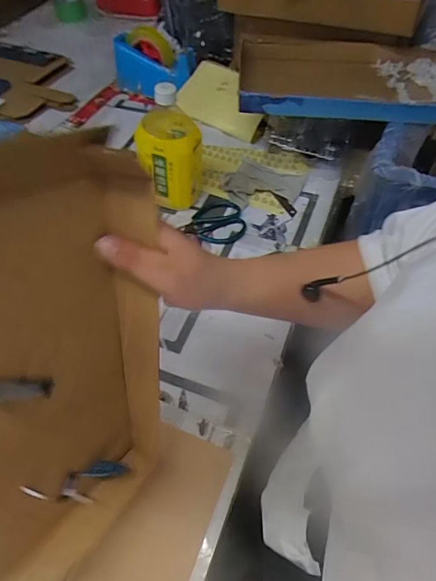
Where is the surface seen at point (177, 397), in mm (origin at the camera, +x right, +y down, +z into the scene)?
(-52, 137, 483)

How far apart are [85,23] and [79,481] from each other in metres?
1.350

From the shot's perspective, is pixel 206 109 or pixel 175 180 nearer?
pixel 175 180

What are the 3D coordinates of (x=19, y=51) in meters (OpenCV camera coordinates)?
(-0.566, -0.682, 1.078)

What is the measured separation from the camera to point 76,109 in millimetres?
898

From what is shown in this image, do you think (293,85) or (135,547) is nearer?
(135,547)

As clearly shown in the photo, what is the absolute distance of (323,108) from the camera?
616 mm

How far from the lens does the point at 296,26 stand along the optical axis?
72.3 centimetres

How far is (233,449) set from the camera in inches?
17.44

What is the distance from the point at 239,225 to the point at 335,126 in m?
0.240

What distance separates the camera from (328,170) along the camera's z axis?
715mm

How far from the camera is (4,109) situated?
89.3cm

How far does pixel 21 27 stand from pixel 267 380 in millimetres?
1417

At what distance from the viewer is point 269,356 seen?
0.502 metres

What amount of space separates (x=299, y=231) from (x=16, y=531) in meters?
0.544

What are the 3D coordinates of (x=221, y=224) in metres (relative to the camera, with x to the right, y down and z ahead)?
(0.005, -0.113, 0.652)

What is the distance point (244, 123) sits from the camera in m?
0.771

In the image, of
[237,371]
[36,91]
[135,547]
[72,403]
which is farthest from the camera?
[36,91]

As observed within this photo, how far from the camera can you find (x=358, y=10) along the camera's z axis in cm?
65.2

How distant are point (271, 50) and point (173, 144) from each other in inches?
13.02

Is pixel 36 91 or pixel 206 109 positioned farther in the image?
pixel 36 91

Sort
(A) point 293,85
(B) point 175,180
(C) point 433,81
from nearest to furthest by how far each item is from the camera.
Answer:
(B) point 175,180, (C) point 433,81, (A) point 293,85

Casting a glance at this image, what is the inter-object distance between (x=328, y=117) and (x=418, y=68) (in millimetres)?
246
